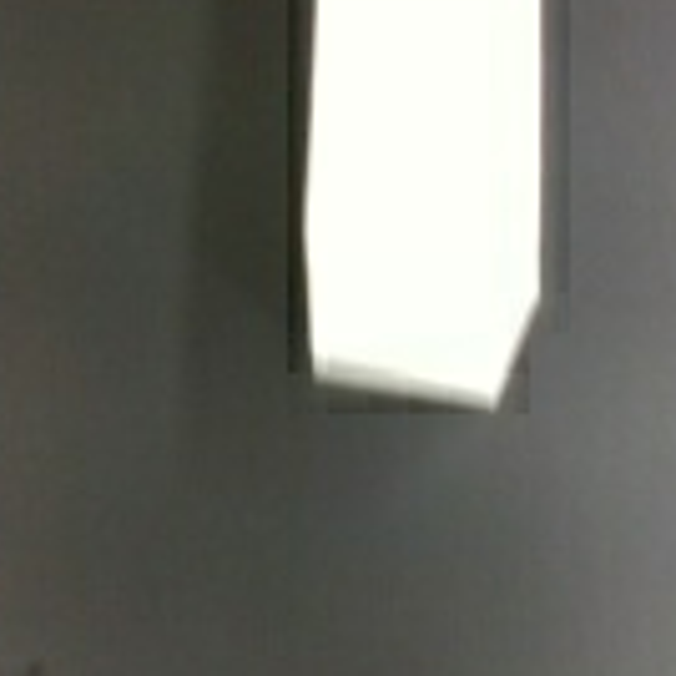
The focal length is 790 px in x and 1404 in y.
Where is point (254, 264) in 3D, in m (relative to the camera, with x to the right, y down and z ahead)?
(-0.015, -0.007, 0.142)

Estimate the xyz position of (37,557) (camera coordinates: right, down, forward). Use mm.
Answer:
(-50, 21, 133)

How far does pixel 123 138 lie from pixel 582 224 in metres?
0.08

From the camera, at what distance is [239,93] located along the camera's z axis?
0.15 m

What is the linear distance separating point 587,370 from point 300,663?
0.06m

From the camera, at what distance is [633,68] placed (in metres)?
0.15

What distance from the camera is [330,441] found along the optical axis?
0.14 metres

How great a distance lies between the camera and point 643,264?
0.14 metres

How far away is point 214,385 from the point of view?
138 mm

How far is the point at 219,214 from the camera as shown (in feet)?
0.47

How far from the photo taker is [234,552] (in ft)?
0.43

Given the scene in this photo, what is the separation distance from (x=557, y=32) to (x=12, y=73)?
0.10 meters

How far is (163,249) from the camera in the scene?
14.2 cm

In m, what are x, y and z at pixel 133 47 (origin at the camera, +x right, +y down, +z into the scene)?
(-0.038, -0.030, 0.148)

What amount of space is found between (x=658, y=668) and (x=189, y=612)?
0.07m

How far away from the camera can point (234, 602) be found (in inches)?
5.14

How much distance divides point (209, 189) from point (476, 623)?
6.3cm

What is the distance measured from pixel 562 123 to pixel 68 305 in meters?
0.09
